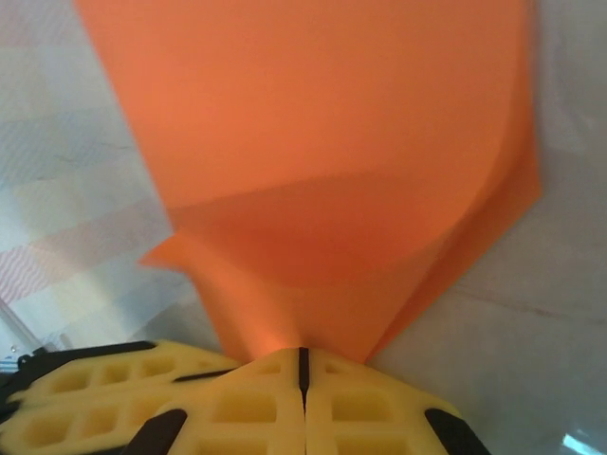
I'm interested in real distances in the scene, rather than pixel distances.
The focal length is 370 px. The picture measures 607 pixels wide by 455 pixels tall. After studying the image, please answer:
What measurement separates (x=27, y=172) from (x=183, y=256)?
0.424 ft

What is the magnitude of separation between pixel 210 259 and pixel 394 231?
60 mm

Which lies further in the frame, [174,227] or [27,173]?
[27,173]

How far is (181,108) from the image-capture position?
0.294ft

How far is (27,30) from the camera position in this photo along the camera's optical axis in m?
0.125

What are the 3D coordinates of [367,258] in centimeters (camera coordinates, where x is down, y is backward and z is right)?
(0.6, -7.2, 1.3)

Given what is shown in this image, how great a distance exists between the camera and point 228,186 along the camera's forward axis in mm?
90

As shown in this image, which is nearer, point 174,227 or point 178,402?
point 178,402

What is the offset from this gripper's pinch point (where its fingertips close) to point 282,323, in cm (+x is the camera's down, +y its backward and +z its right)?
(-1.0, -0.4, -0.6)

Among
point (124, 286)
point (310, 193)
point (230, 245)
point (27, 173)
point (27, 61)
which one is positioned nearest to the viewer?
point (310, 193)

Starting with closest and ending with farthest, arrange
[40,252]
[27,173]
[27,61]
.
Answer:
[27,61] < [27,173] < [40,252]

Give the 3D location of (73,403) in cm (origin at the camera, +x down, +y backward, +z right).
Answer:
(4.6, -9.8, -6.0)

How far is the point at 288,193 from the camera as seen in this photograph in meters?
0.078

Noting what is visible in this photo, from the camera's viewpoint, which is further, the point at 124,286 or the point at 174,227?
the point at 124,286

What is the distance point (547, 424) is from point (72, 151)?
0.533 ft

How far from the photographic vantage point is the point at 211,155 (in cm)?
9.0

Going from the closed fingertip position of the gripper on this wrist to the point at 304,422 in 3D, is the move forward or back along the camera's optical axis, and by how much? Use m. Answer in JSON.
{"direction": "back", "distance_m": 0.033}

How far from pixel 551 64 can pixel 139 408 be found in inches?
4.48

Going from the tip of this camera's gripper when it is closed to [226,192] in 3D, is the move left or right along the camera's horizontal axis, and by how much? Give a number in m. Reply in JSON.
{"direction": "left", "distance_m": 0.019}

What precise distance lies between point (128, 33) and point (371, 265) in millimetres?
81

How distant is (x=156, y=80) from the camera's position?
3.58 inches

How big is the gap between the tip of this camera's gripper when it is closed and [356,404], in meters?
0.024

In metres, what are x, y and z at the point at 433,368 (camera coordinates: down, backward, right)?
(0.027, -0.072, 0.026)

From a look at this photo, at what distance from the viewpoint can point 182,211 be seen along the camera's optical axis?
0.354 feet

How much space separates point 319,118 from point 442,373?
5.3 centimetres

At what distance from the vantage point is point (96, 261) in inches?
6.84

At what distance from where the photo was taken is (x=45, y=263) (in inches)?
9.55
